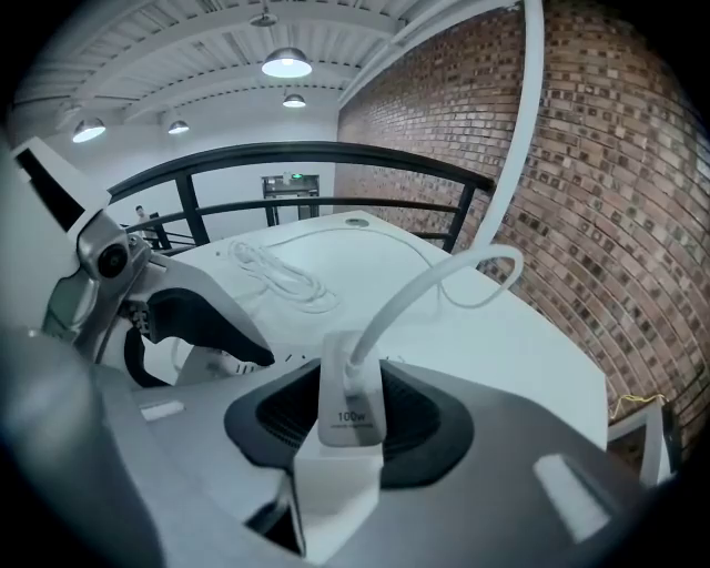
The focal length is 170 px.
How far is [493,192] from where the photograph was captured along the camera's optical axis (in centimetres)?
76.2

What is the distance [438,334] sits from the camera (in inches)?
7.57

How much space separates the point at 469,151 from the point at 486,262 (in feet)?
2.492

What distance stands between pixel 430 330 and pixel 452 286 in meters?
0.115

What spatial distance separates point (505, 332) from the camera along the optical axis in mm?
195

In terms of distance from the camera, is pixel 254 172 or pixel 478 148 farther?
pixel 254 172

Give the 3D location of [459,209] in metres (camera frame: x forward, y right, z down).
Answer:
(0.835, 0.616, -0.408)

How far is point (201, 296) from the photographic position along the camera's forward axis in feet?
0.299

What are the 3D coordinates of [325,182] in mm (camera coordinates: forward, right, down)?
(4542, -831, -2888)

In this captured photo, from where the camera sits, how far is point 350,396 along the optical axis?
8.1 centimetres

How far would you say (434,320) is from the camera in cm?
21.0

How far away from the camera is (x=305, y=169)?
13.601ft

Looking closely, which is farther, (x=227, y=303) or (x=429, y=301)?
(x=429, y=301)

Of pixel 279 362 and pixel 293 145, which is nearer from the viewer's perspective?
pixel 279 362

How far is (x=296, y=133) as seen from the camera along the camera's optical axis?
3.543 meters

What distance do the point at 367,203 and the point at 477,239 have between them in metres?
0.653

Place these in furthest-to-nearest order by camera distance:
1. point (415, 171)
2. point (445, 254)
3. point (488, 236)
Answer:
1. point (488, 236)
2. point (415, 171)
3. point (445, 254)

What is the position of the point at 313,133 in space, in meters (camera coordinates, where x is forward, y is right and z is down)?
(3.672, -1.101, -4.006)

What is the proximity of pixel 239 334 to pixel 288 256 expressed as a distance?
21.0 centimetres

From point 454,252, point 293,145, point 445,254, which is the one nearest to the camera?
point 445,254

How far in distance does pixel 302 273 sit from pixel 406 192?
5.759 feet

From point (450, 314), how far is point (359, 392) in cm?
19.4

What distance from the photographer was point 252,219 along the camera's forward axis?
139.08 inches
